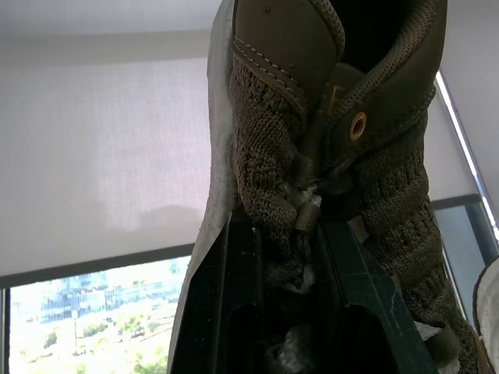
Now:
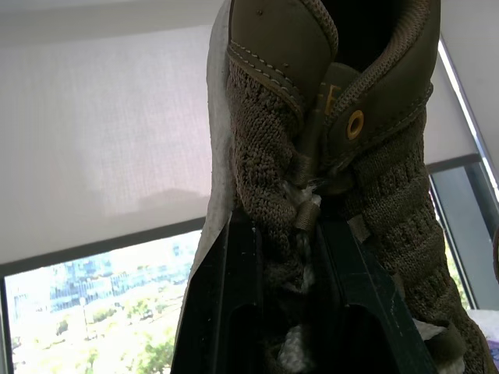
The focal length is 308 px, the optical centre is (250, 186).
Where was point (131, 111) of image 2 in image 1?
[141, 129]
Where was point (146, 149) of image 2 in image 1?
[152, 167]
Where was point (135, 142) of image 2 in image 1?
[142, 159]
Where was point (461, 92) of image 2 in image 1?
[462, 130]
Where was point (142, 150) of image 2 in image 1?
[148, 167]
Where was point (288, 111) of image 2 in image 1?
moved
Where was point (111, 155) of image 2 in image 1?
[118, 170]
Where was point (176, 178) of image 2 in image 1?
[179, 196]
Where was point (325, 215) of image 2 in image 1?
on the gripper
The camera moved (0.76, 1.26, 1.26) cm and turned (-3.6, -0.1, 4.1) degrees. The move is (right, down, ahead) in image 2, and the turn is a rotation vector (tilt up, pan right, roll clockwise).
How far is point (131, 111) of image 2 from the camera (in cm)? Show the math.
Same point in image 1: (141, 129)
Lens distortion: small
Corrected for the turn = (141, 129) rotated by (3.6, 0.1, -4.1) degrees = (136, 117)
Shift in y = 117 - 111 = 6 px, too small to triangulate
Depth ≈ 89.1 cm
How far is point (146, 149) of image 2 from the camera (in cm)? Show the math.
Same point in image 1: (152, 167)
Lens distortion: small
Corrected for the turn = (152, 167) rotated by (3.6, 0.1, -4.1) degrees = (150, 155)
Shift in y = 155 - 149 = 6 px, too small to triangulate
Depth ≈ 87.5 cm
